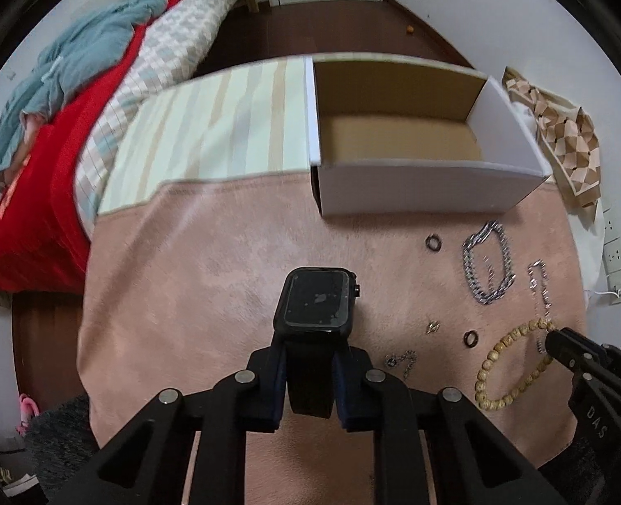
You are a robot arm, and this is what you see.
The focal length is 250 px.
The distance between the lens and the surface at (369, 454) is 0.141m.
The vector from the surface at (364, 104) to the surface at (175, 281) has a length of 0.244m.
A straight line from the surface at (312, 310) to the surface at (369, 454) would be 0.140m long.
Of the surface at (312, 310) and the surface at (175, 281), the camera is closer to the surface at (312, 310).
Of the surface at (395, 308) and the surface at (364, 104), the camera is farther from the surface at (364, 104).
